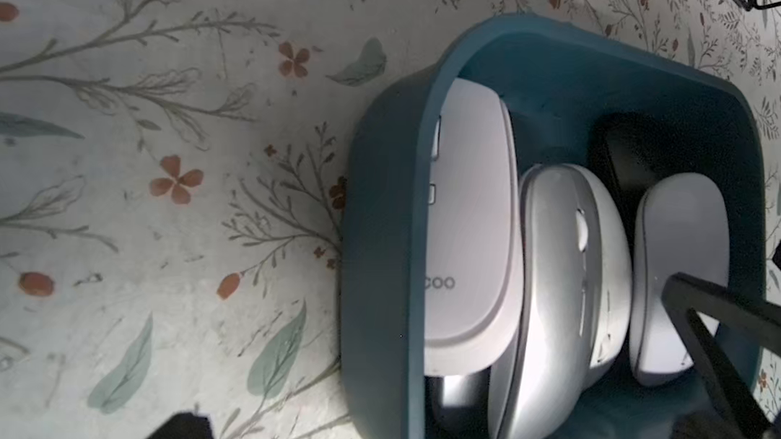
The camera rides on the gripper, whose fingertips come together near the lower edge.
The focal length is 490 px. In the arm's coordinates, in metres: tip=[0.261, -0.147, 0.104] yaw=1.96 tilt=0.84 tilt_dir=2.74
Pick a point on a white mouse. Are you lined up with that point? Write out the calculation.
White mouse: at (675, 253)
Going straight down, the gripper lands at: (267, 334)
Error right in the picture ~ 0.186 m
Error up in the picture ~ 0.019 m
Picture right, in the arm's axes = (cos(yaw), sin(yaw)) = (cos(1.96), sin(1.96)) = (-0.379, 0.925)
Picture up, in the arm's axes = (-sin(yaw), cos(yaw)) = (-0.925, -0.379)
Move = error right * picture right + error up * picture up = 0.186 * (-0.379, 0.925) + 0.019 * (-0.925, -0.379) = (-0.088, 0.165) m
Goal = tip + move = (0.261, -0.147) + (-0.088, 0.165) = (0.173, 0.018) m
Distance to move = sqrt((-0.088)**2 + 0.165**2) = 0.187 m
Lined up (within 0.02 m)? 0.187 >= 0.02, so no
